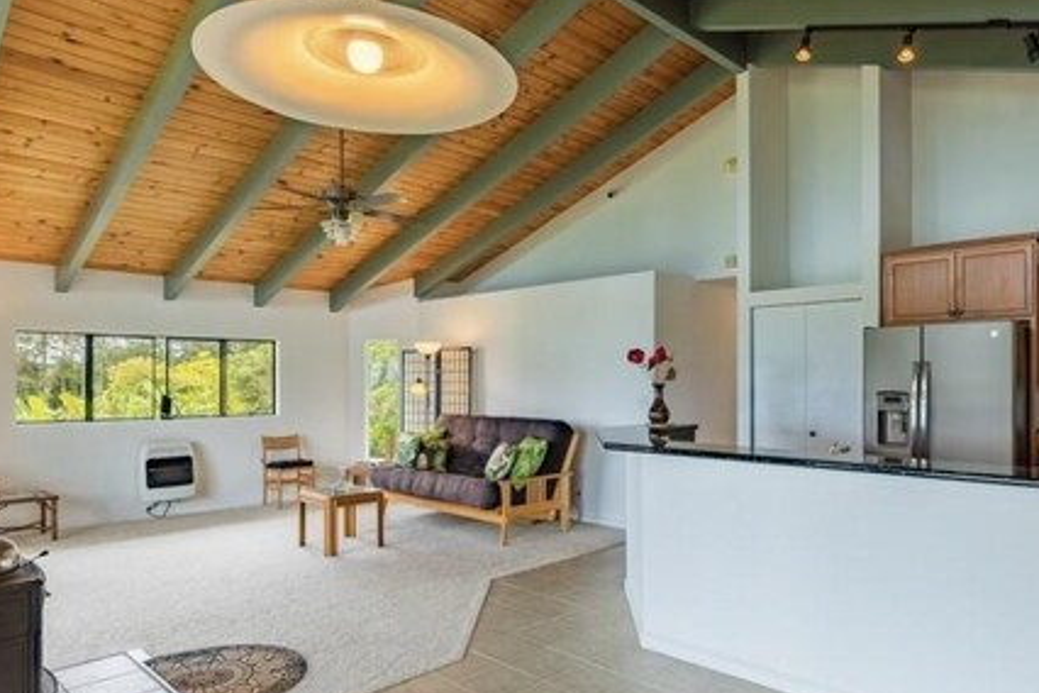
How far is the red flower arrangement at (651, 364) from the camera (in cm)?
492.6
